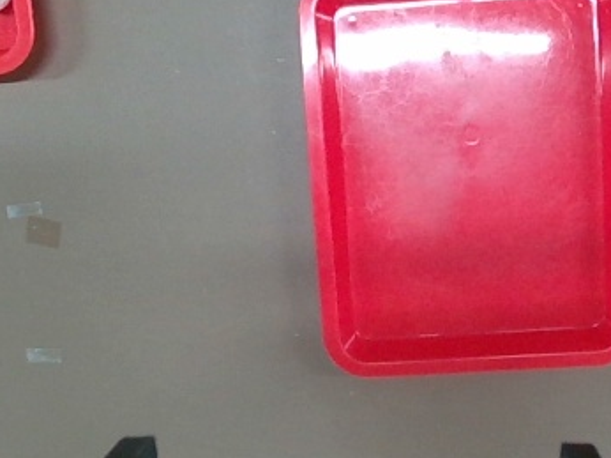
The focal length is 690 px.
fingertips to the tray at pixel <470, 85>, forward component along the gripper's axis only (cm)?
41.6 cm
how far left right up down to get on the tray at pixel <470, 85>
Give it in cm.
right 6.4 cm, up 11.3 cm
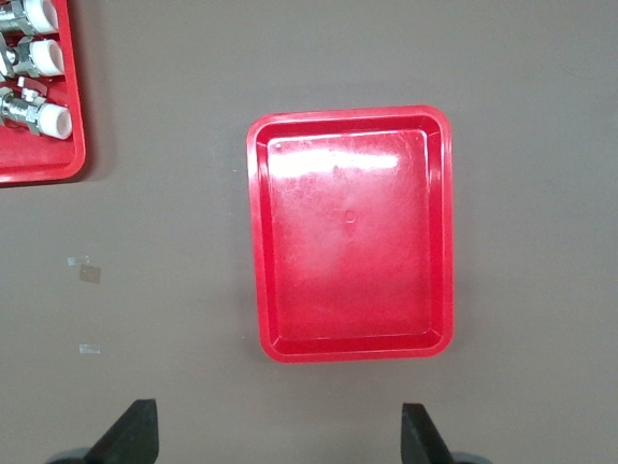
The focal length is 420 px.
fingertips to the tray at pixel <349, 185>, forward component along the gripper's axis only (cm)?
41.8 cm
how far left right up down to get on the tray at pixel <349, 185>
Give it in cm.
right 6.7 cm, up 11.3 cm
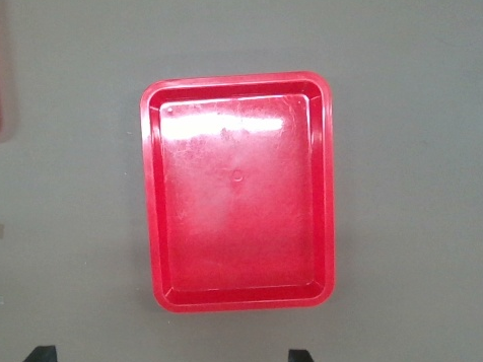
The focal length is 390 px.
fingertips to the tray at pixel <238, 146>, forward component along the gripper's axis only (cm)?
42.2 cm
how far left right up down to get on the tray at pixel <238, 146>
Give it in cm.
right 6.8 cm, up 11.0 cm
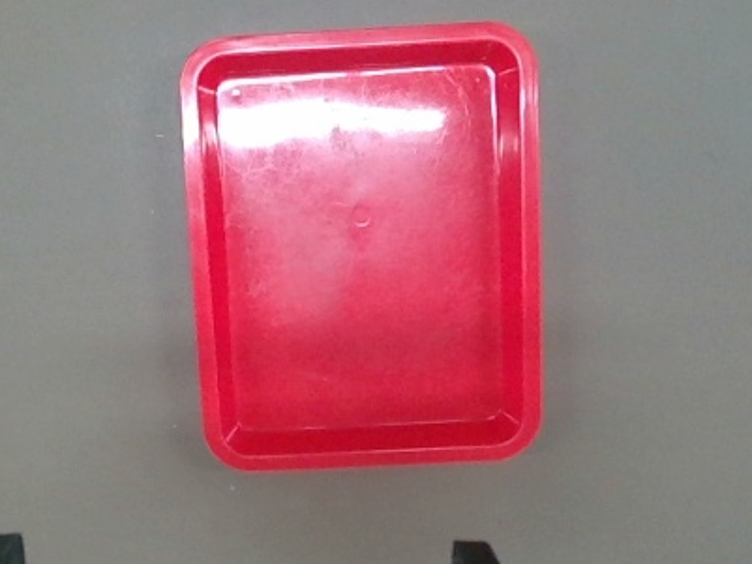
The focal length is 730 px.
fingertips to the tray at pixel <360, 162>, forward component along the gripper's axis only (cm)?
41.8 cm
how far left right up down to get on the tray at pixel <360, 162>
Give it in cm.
right 6.7 cm, up 11.3 cm
